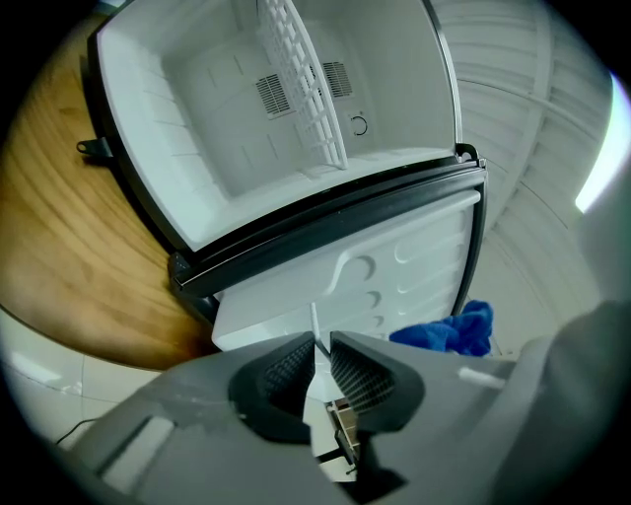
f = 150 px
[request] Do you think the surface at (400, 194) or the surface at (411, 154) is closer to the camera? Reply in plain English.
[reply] Depth-wise, of the surface at (400, 194) and the surface at (411, 154), the nearer is the surface at (400, 194).
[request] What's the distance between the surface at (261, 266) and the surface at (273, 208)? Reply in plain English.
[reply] Between the surface at (261, 266) and the surface at (273, 208), the distance is 6.7 centimeters.
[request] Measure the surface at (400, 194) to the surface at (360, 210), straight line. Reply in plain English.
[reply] The direct distance between the surface at (400, 194) and the surface at (360, 210) works out to 4.9 centimeters.
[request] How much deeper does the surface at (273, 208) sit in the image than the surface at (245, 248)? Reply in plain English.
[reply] Subtracting the depth of the surface at (245, 248) from that of the surface at (273, 208) gives 2.3 centimeters.
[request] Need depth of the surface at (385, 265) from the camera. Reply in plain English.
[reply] The range from the camera to the surface at (385, 265) is 17.9 centimeters.
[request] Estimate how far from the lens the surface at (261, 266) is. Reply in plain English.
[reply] The distance from the camera to the surface at (261, 266) is 14.1 centimeters.
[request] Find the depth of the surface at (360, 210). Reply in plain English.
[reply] The surface at (360, 210) appears at a camera distance of 13.5 centimeters.
